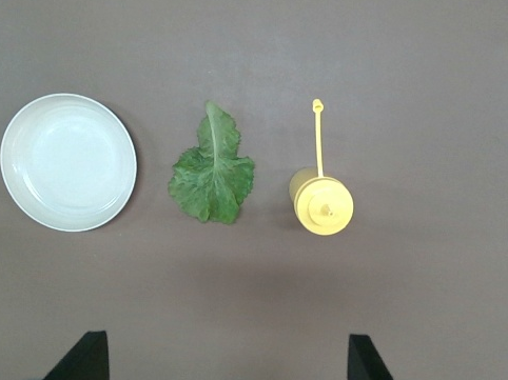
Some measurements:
If one sentence says the plate @ (67, 150) is not left of centre and another says the plate @ (67, 150) is not right of centre, which sentence is wrong, the first or the second?
Answer: the first
If the leaf and the yellow squeeze bottle @ (323, 202) swapped places, which way would the leaf have to move across the image, right or left?
Answer: right
To widen the gap between the leaf and the yellow squeeze bottle @ (323, 202), which way in the picture should the leaf be slid, right or left?
Answer: left
